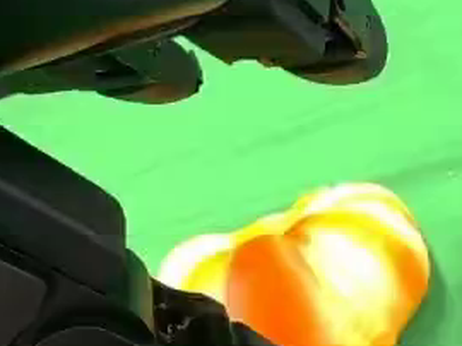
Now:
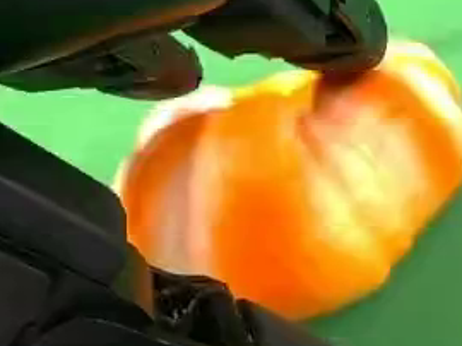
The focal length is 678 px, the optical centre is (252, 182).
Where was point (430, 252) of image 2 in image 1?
out of view
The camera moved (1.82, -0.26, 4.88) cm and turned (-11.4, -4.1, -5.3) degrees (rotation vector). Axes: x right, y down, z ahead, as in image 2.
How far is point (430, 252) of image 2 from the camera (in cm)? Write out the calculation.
Same point in image 1: out of view, so can't triangulate
Estimated depth ≈ 18.8 cm
